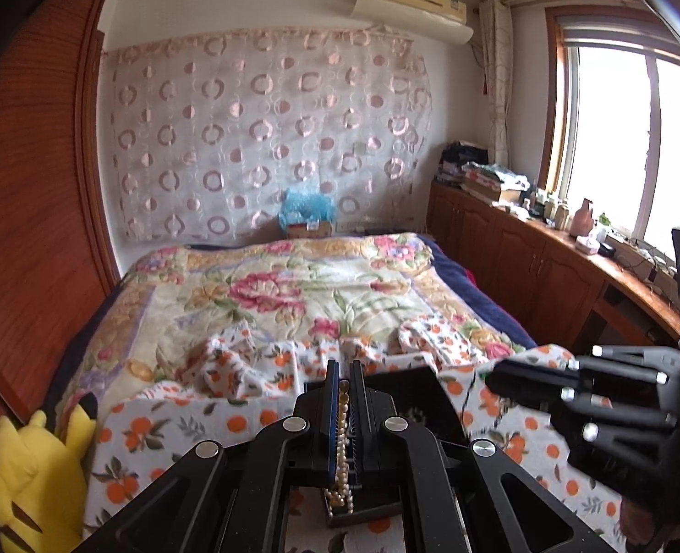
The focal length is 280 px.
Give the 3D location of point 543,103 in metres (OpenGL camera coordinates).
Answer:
(1.354, 1.212, -1.258)

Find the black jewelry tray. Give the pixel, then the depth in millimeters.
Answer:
(418,390), 261 millimeters

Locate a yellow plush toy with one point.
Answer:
(29,473)

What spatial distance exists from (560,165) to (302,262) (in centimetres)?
181.2

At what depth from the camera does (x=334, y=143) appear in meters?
1.79

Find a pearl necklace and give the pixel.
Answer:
[341, 450]

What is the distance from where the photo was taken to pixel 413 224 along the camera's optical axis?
2191mm

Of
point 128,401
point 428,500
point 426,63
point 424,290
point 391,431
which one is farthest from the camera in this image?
point 426,63

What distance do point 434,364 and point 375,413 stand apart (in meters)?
0.60

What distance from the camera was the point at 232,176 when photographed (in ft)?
5.58

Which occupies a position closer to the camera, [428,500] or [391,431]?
[428,500]

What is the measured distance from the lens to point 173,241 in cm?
178.1

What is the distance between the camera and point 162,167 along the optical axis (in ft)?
4.98

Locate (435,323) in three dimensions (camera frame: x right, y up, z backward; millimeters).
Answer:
(302, -148, -851)

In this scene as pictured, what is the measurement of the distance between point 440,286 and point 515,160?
1.37 meters

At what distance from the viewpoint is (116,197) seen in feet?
4.86

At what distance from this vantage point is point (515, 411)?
264mm

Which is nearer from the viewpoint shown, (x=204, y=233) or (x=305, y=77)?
(x=305, y=77)

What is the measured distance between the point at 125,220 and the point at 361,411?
87.12 inches

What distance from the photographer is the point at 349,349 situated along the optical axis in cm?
71.6
